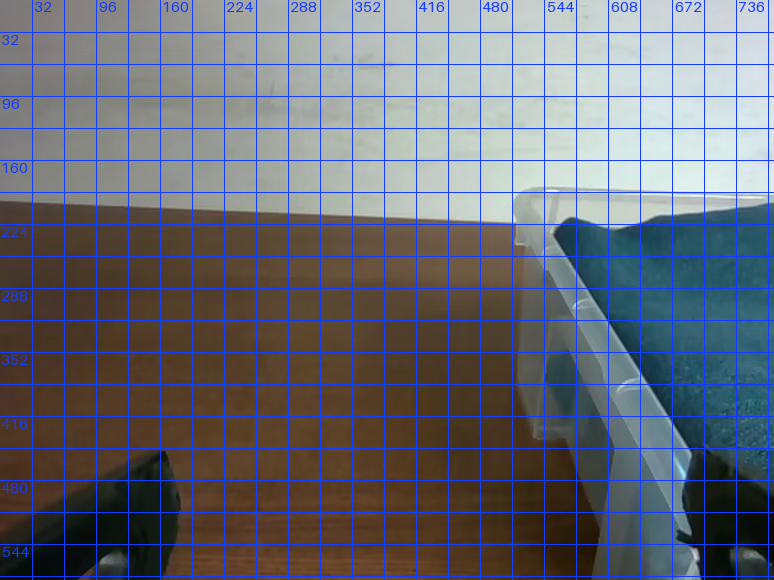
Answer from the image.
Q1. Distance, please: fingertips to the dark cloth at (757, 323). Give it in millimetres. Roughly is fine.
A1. 204 millimeters

